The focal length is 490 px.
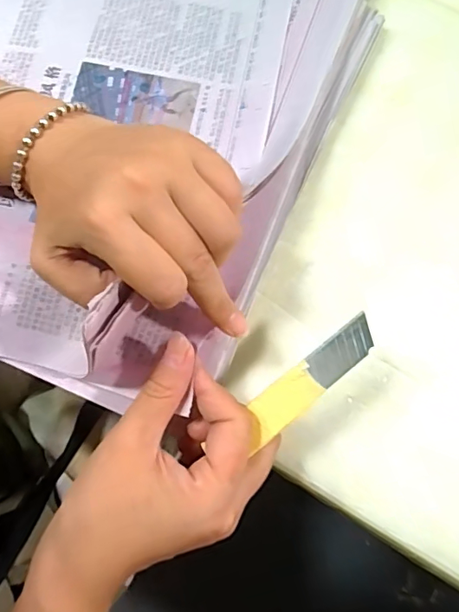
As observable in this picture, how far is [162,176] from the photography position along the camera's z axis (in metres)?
0.199

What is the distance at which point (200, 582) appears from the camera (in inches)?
39.30

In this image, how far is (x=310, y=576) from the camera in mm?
998

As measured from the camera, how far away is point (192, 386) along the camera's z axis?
0.779 ft

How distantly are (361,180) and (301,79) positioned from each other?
0.074m

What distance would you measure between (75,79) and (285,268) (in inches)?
6.87

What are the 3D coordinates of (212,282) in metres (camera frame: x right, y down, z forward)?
(-0.009, -0.012, 0.224)

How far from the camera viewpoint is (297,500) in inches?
40.20

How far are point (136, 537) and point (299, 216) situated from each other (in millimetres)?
194

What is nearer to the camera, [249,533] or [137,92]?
[137,92]

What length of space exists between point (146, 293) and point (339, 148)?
179 mm

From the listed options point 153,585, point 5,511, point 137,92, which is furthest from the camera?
point 153,585

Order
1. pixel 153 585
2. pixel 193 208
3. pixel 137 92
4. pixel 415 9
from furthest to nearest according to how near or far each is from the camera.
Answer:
pixel 153 585, pixel 415 9, pixel 137 92, pixel 193 208

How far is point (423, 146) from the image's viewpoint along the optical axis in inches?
12.70

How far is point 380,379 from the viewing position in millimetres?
294

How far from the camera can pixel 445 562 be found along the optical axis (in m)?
0.284

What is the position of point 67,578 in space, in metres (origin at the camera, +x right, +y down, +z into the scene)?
(-0.071, 0.116, 0.221)

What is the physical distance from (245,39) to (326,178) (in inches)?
4.00

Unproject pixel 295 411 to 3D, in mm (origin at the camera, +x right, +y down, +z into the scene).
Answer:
(30, 49, 245)

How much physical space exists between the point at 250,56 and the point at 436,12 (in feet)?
0.504

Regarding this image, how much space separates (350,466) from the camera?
0.287 meters
